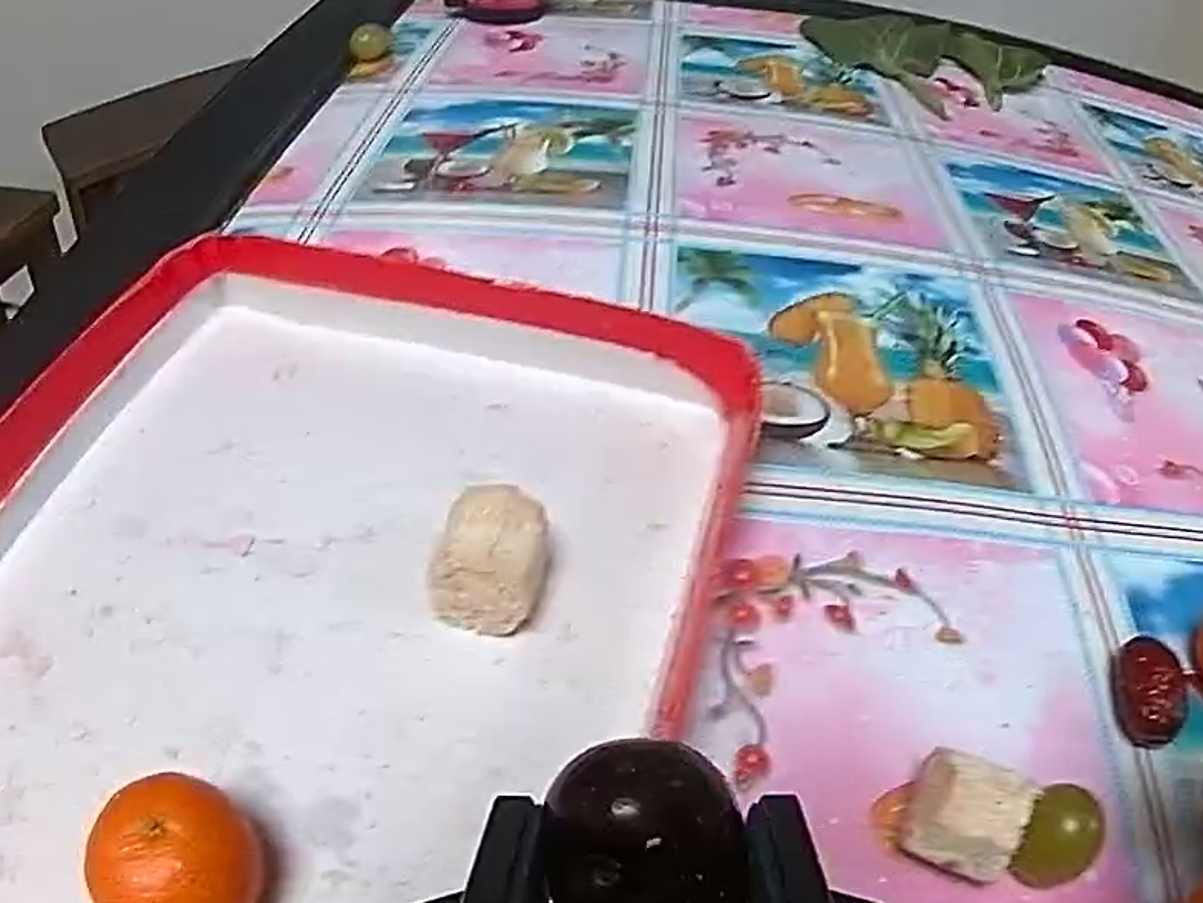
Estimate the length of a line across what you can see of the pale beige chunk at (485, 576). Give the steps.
Actual span ≈ 3.8 cm
Edge pixels: (468, 631), (516, 486)
Span in pixels = √((516 − 468)² + (631 − 486)²) = 153 px
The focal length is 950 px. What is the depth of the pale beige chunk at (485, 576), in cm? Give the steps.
Depth = focal length × actual span ÷ span in pixels = 950 × 3.8 ÷ 153 = 23.6 cm
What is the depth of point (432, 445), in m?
0.278
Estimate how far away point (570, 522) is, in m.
0.265
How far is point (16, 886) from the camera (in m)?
0.173
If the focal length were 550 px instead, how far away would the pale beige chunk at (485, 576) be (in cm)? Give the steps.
Depth = focal length × actual span ÷ span in pixels = 550 × 3.8 ÷ 153 = 13.7 cm
